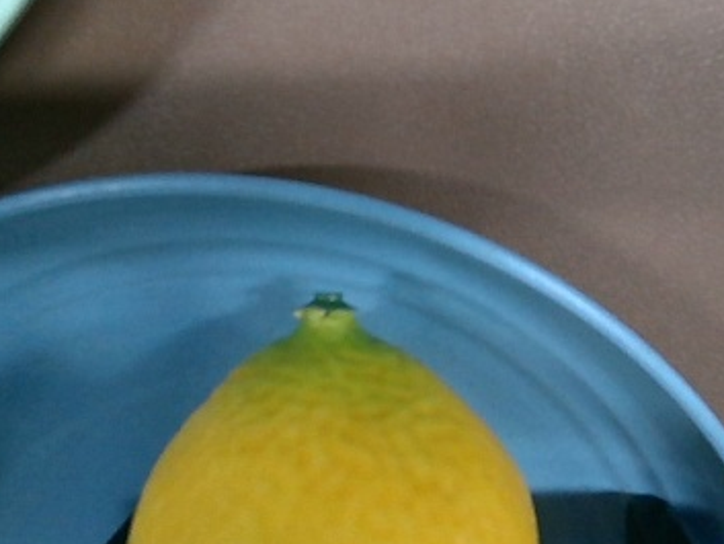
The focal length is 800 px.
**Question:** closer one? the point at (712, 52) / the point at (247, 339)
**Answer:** The point at (712, 52).

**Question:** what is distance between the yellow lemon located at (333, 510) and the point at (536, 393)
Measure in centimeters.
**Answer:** Approx. 5.3 centimeters.

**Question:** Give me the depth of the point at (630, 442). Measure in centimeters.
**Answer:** Approx. 14.2 centimeters.

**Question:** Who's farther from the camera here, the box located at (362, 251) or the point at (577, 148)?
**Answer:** I don't see any box in this image.

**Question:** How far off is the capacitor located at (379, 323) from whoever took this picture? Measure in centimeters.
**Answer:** The camera can't see the capacitor from here.

